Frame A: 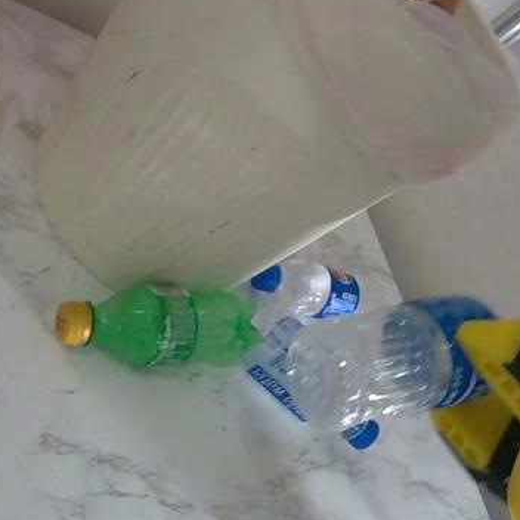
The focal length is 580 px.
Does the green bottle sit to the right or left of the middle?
Left.

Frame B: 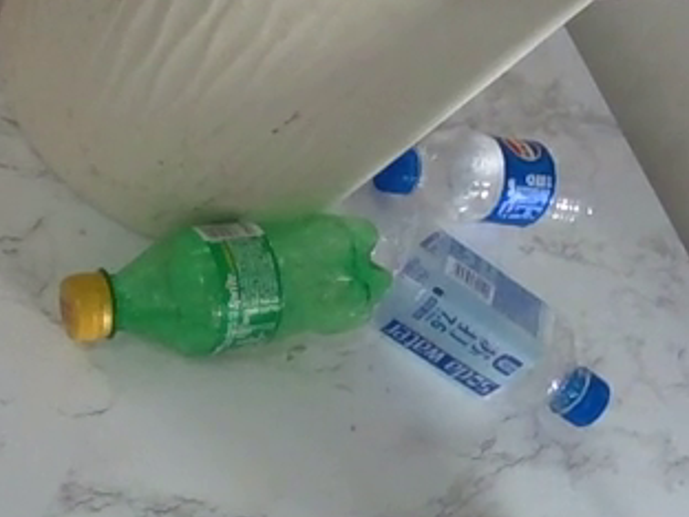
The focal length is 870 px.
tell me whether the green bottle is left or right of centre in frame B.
Left.

